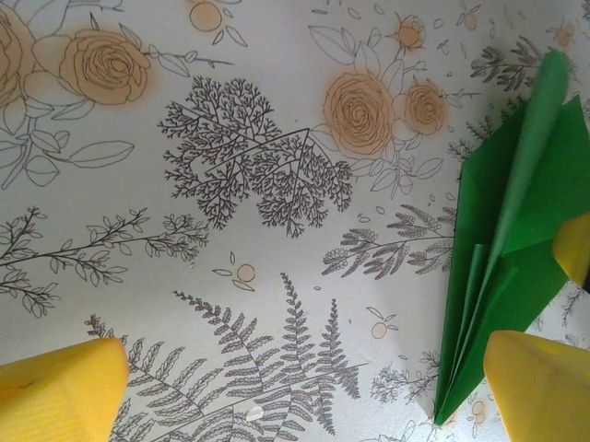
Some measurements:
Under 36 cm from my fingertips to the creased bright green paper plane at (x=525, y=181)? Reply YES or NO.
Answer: YES
